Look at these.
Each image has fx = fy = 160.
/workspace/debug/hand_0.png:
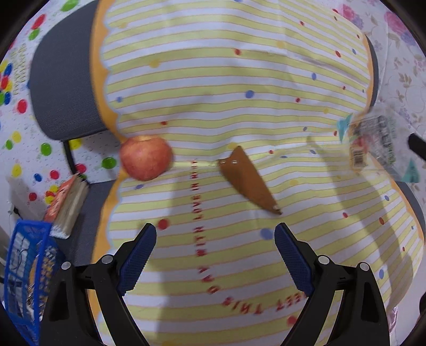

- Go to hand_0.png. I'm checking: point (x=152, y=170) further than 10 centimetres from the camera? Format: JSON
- {"estimate": true}
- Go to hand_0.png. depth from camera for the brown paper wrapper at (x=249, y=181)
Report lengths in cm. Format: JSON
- {"estimate_cm": 21.1}
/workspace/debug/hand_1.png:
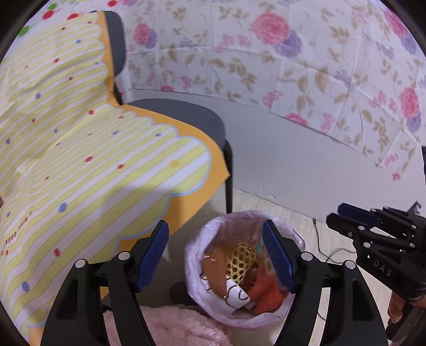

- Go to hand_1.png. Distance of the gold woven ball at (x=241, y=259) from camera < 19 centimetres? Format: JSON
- {"estimate": false}
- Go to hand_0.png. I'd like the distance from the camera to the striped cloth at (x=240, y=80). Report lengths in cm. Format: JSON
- {"estimate_cm": 19.6}
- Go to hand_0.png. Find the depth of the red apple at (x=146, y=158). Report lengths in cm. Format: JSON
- {"estimate_cm": 21.2}
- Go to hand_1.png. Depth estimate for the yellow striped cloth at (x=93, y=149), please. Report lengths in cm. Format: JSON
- {"estimate_cm": 22.5}
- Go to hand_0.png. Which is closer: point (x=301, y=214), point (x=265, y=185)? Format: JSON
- {"estimate": "point (x=301, y=214)"}
